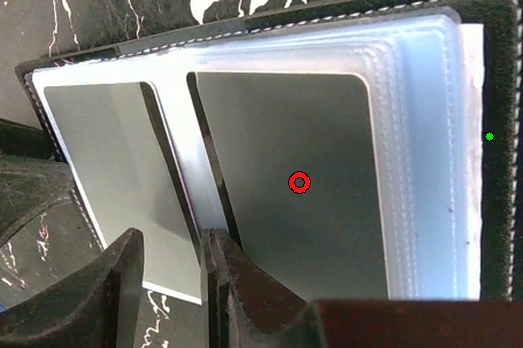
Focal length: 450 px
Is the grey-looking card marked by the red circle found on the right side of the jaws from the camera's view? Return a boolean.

true

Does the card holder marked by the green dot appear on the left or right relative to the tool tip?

right

